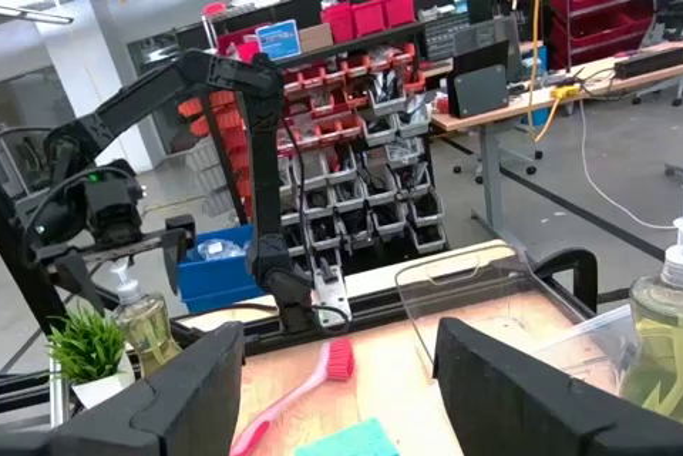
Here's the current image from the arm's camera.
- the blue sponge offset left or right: right 6 cm
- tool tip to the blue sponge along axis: 29 cm
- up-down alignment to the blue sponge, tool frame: down 31 cm
